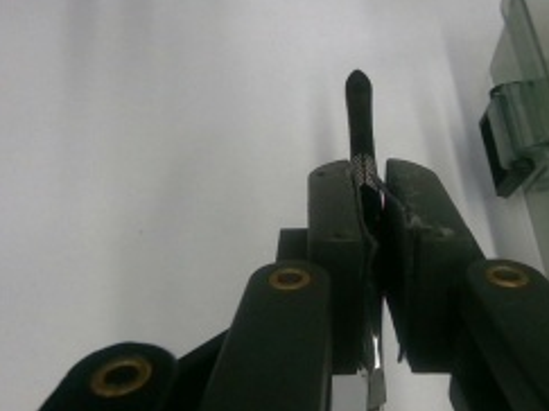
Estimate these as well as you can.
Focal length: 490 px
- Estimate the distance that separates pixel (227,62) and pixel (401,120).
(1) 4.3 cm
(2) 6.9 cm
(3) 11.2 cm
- 2
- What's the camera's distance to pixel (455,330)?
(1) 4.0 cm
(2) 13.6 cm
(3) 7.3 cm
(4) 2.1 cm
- 3
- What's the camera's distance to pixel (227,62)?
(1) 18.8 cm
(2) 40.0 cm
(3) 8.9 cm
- 1
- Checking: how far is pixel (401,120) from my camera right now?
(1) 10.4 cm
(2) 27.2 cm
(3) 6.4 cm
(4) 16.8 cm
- 4
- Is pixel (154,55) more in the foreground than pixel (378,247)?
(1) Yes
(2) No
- 2
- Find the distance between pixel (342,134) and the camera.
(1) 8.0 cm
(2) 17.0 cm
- 2
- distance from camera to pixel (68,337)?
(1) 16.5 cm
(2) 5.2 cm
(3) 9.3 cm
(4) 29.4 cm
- 1
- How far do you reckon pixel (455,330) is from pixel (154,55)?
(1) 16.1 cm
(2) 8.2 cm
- 1
